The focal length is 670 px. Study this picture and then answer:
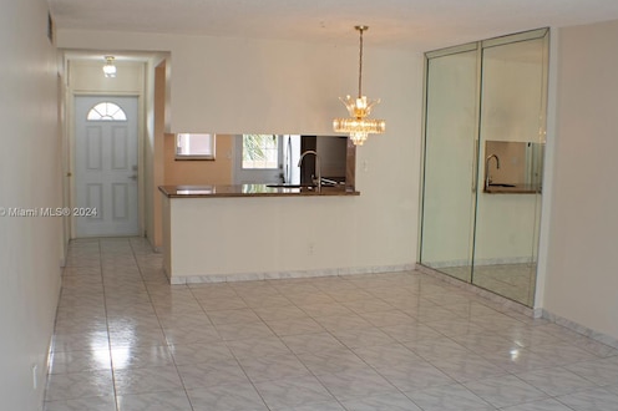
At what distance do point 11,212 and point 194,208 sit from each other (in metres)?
4.19

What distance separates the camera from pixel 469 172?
6767 mm

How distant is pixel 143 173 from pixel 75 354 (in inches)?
202

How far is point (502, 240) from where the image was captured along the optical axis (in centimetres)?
623

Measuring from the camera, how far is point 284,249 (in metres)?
7.12

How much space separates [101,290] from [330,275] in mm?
2368

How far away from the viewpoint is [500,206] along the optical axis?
20.7ft

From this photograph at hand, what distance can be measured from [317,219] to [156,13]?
280 cm

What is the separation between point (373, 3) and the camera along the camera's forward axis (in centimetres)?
465

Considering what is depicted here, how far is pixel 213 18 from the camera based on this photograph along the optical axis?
220 inches

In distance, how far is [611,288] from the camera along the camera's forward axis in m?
4.98

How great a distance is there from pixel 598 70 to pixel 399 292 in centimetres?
279

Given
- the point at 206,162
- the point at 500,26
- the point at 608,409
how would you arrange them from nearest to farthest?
the point at 608,409 < the point at 500,26 < the point at 206,162

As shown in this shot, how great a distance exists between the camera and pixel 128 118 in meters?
9.47

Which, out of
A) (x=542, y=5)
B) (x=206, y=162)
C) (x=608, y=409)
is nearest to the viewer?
(x=608, y=409)

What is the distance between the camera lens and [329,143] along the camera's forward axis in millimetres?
9209

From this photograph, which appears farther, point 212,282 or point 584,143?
point 212,282

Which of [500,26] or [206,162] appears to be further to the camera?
[206,162]

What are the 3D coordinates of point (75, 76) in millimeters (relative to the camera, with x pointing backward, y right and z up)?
(-9084, -3099, 1712)

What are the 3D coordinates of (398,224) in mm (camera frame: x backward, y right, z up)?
(-7576, 1010, -219)

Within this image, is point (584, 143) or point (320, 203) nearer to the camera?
point (584, 143)

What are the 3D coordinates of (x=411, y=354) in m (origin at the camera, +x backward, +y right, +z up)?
(-4.74, 0.73, -1.06)

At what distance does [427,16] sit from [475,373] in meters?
2.67
